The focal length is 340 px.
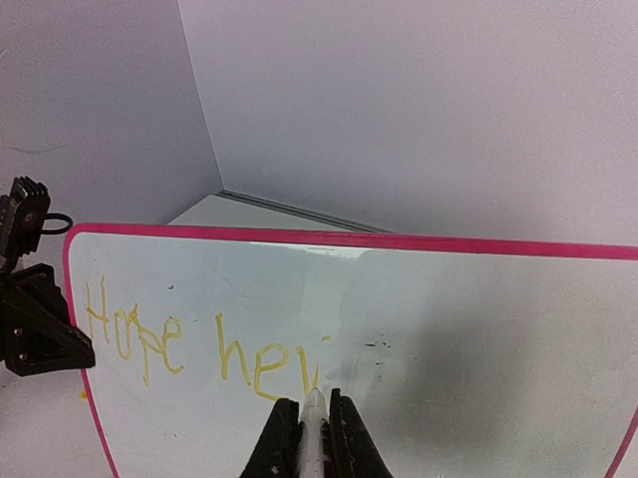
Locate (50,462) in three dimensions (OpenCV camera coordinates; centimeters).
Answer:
(-32.9, 28.2, 28.1)

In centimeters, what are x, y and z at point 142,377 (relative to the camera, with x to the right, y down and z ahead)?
(-9.8, 8.0, 17.2)

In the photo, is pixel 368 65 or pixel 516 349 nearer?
pixel 516 349

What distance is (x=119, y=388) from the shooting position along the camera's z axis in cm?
18.2

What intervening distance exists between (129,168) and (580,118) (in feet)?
2.531

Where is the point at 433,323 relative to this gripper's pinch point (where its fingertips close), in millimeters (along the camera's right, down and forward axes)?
(46, -18, 33)

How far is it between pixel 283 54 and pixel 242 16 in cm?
11.6

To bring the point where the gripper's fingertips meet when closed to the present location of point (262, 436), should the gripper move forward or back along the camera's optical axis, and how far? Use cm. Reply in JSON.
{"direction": "back", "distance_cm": 2.2}

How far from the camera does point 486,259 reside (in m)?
0.119

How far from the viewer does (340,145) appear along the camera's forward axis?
1.877 ft

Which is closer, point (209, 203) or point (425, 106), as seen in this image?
point (425, 106)

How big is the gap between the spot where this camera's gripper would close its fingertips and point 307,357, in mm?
47

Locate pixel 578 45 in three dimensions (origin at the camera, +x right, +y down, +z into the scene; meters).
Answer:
(0.312, -0.227, 0.270)

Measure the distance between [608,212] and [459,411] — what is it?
42.2 centimetres

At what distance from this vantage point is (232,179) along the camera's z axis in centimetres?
80.8

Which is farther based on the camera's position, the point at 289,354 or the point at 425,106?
the point at 425,106

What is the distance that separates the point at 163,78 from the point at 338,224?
1.574 feet

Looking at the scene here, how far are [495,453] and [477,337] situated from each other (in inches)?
2.58

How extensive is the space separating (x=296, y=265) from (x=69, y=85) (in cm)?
61.4

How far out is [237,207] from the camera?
2.316 ft

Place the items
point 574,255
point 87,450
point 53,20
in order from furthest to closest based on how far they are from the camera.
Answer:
point 53,20
point 87,450
point 574,255

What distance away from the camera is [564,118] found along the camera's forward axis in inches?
13.02

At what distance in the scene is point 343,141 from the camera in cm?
56.4

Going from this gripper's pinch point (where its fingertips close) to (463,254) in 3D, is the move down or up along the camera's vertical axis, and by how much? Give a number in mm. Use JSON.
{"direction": "up", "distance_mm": 45}

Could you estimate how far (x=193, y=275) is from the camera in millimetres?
150

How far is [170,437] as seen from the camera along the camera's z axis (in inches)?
6.95

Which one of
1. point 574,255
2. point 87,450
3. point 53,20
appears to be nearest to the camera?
point 574,255
